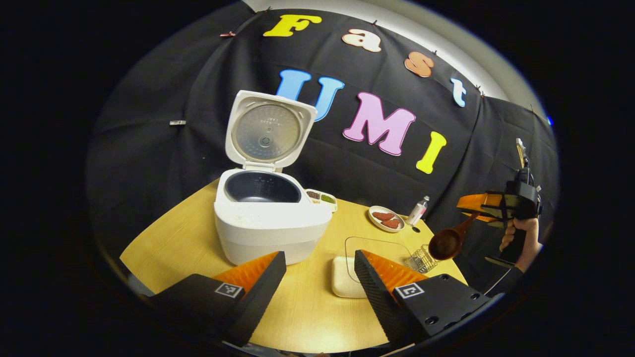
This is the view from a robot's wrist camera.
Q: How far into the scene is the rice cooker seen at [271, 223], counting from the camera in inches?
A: 9.1 inches
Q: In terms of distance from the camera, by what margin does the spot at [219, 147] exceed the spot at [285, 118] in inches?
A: 12.1 inches
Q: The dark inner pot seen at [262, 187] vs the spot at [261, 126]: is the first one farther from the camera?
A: yes
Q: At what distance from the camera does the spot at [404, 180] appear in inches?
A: 33.6 inches
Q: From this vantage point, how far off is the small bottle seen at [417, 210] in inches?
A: 27.2 inches
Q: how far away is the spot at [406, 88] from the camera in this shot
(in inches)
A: 25.2 inches
